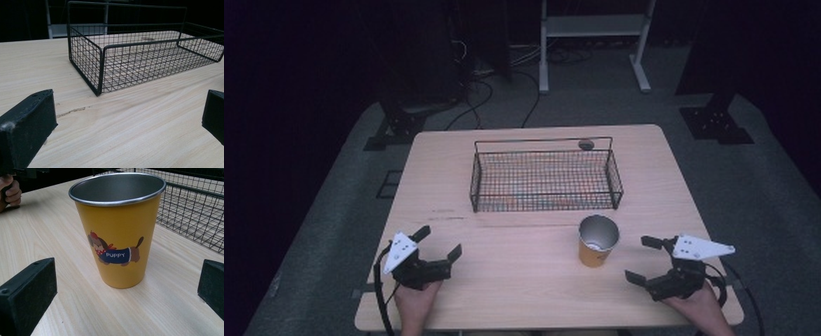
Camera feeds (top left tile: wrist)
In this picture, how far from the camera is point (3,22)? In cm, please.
129.1 cm

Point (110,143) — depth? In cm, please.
16.7 cm

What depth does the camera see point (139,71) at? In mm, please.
321 mm

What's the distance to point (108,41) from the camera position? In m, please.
0.492 m

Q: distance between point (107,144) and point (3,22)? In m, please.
1.569 m

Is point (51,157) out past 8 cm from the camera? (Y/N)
Y

